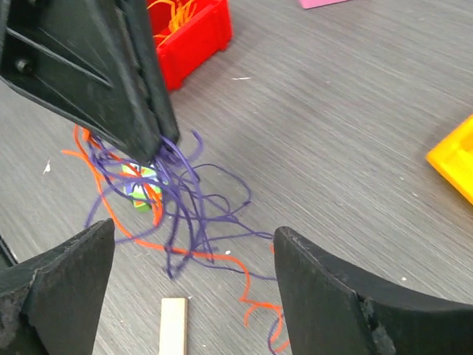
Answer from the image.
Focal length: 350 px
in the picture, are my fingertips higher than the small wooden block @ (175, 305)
yes

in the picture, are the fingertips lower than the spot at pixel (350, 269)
no

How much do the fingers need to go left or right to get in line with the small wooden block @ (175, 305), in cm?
left: 2.2 cm

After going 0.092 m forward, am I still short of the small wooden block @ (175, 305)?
no

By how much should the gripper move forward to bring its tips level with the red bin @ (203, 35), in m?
0.366 m

